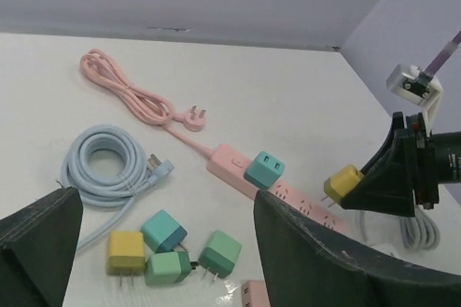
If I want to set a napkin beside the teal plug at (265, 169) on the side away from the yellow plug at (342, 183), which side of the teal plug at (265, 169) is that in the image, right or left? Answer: left
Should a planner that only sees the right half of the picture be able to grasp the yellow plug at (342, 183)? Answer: yes
